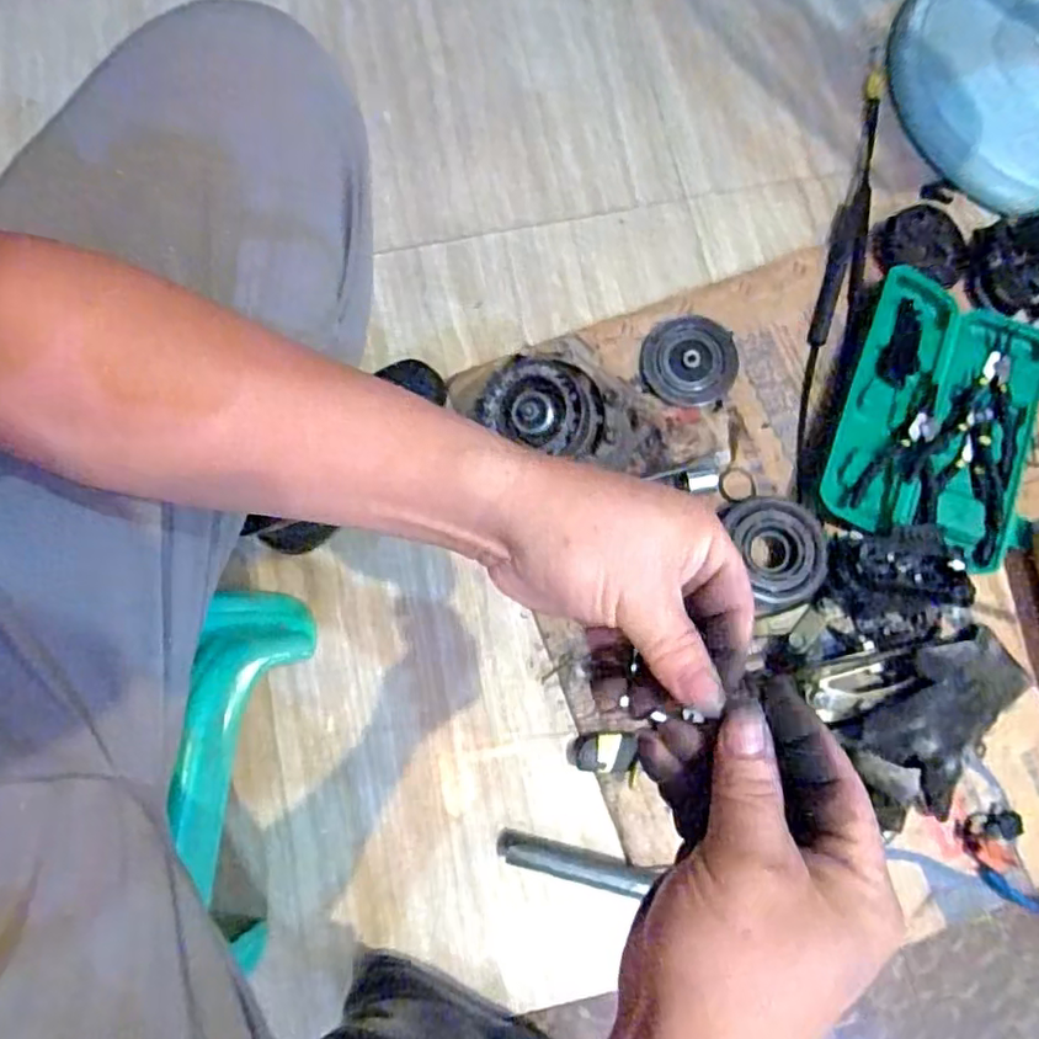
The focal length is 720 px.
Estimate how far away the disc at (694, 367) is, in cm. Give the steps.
Opposite edges: (638, 361), (739, 361)
Real size ≈ 11.2 cm
Size in the image = 739 − 638 = 101 px
Depth = focal length × real size / size in the image = 720 × 11.2 / 101 = 79.8 cm
